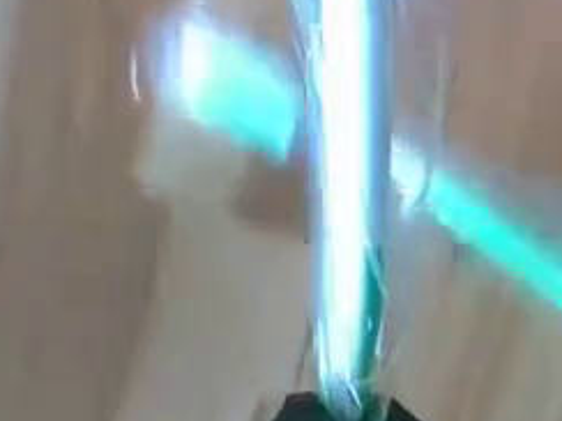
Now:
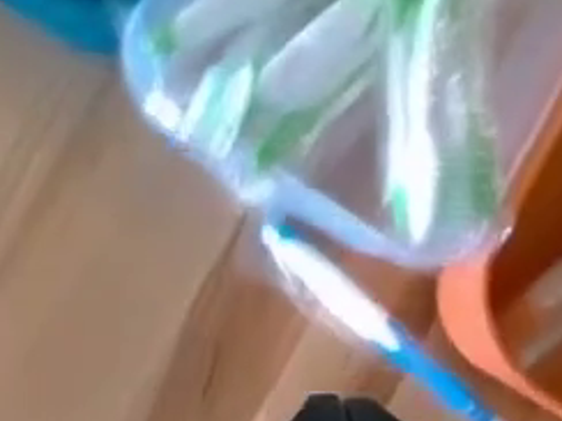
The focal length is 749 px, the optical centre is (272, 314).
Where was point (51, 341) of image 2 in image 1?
out of view
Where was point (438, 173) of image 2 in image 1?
out of view
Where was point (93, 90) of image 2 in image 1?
out of view
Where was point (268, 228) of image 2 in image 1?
out of view
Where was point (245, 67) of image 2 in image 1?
out of view
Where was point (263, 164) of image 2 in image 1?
out of view
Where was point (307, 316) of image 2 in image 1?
out of view
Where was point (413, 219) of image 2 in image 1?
out of view
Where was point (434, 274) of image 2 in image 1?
out of view
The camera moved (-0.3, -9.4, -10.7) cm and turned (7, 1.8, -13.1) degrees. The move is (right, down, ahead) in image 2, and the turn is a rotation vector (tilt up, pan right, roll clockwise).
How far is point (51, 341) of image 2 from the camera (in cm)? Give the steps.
Match in image 1: out of view, so can't triangulate
Depth by eye ≈ 27.6 cm
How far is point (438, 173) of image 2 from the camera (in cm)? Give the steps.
Match in image 1: out of view, so can't triangulate
Depth by eye ≈ 22.6 cm
